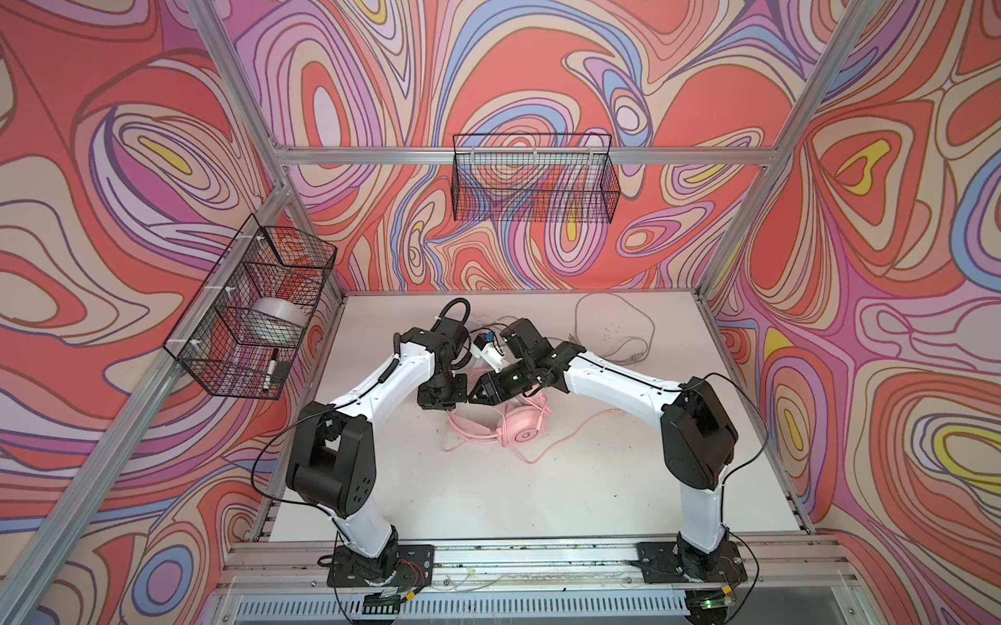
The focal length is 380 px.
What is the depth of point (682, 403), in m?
0.534
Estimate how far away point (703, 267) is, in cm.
123.4
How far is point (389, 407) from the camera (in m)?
0.535
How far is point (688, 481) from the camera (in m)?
0.530
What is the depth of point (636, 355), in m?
1.071
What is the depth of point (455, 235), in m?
1.127
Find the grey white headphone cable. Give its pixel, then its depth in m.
(653, 333), 1.141 m
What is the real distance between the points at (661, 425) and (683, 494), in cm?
17.5
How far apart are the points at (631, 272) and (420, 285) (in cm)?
68.8
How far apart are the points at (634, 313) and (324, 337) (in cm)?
96.8
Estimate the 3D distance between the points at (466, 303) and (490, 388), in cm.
19.2
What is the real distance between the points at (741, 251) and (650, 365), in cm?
43.1
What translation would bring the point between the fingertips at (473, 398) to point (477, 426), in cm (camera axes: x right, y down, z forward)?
1.3, 5.2, -3.8
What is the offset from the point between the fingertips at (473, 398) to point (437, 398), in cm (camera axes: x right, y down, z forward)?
-6.6, -1.1, -6.7
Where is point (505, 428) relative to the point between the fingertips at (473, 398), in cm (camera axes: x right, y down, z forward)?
7.1, 5.1, -5.7
